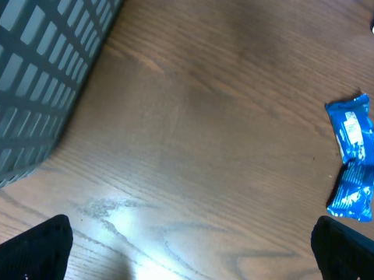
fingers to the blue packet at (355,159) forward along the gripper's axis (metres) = 0.259
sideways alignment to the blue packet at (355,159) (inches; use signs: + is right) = 9.9
